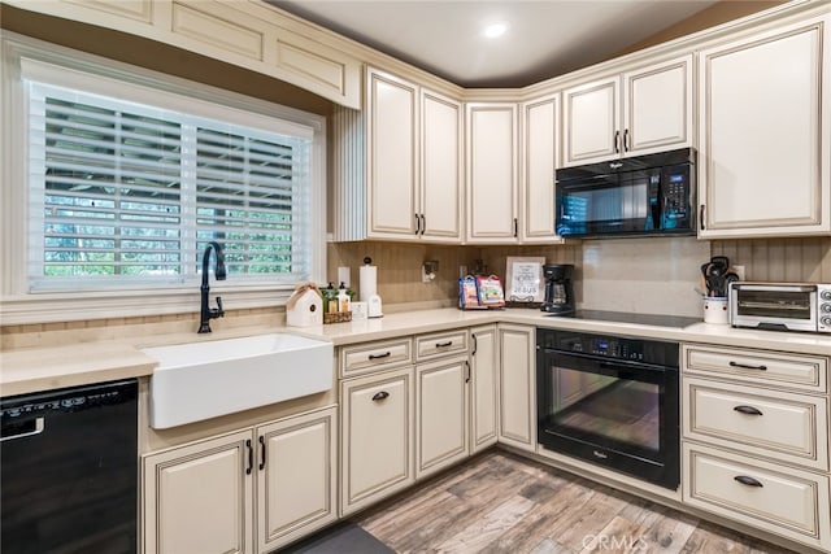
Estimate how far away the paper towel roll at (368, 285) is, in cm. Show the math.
Edges: (367, 264), (367, 301)
True size ≈ 22.9 cm
Apparent size = 301 - 264 = 37 px
Focal length ≈ 440 px
Depth = focal length · true size / apparent size = 440 · 22.9 / 37 = 272.3 cm
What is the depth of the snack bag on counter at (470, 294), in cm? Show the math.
Edges: (470, 275), (470, 309)
True size ≈ 23.9 cm
Apparent size = 309 - 275 = 34 px
Depth = focal length · true size / apparent size = 440 · 23.9 / 34 = 309.3 cm
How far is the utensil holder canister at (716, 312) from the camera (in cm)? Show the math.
Edges: (716, 297), (716, 324)
True size ≈ 14.7 cm
Apparent size = 324 - 297 = 27 px
Depth = focal length · true size / apparent size = 440 · 14.7 / 27 = 239.6 cm
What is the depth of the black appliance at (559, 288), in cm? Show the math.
Edges: (557, 263), (557, 314)
True size ≈ 33.6 cm
Apparent size = 314 - 263 = 51 px
Depth = focal length · true size / apparent size = 440 · 33.6 / 51 = 289.9 cm
